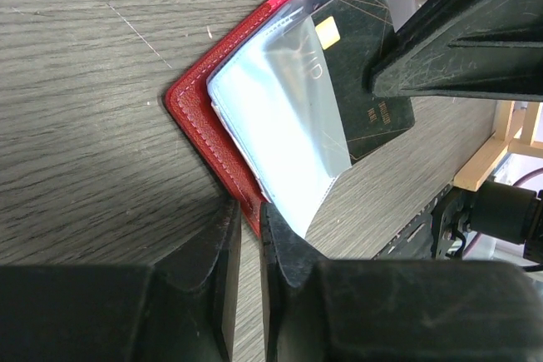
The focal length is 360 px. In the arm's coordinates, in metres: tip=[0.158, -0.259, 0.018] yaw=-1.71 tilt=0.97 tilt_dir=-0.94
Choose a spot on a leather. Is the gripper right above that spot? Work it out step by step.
Leather: at (249, 212)
Where the gripper would land: (237, 203)
Error right in the image ≈ 0.003 m
Error up in the image ≈ -0.004 m
Image right, in the arm's axes = (cos(yaw), sin(yaw)) = (cos(-1.71), sin(-1.71)) = (-0.139, -0.990)
Image up, in the arm's axes = (-sin(yaw), cos(yaw)) = (0.990, -0.139)
Move = error right * image right + error up * image up = 0.003 * (-0.139, -0.990) + (-0.004) * (0.990, -0.139) = (-0.004, -0.002) m
Goal = tip + move = (0.158, -0.259) + (-0.004, -0.002) = (0.154, -0.261) m
Length of the move = sqrt((-0.004)^2 + (-0.002)^2) = 0.004 m
Lined up (within 0.02 m)? 0.004 < 0.02, so yes
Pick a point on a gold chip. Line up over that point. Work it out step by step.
Gold chip: at (328, 33)
Where the gripper would land: (237, 203)
Error right in the image ≈ 0.032 m
Error up in the image ≈ 0.069 m
Image right, in the arm's axes = (cos(yaw), sin(yaw)) = (cos(-1.71), sin(-1.71)) = (-0.139, -0.990)
Image up, in the arm's axes = (-sin(yaw), cos(yaw)) = (0.990, -0.139)
Move = error right * image right + error up * image up = 0.032 * (-0.139, -0.990) + 0.069 * (0.990, -0.139) = (0.064, -0.041) m
Goal = tip + move = (0.158, -0.259) + (0.064, -0.041) = (0.222, -0.300) m
Length of the move = sqrt(0.064^2 + (-0.041)^2) = 0.076 m
Lined up before moving (within 0.02 m)? 0.076 >= 0.02, so no
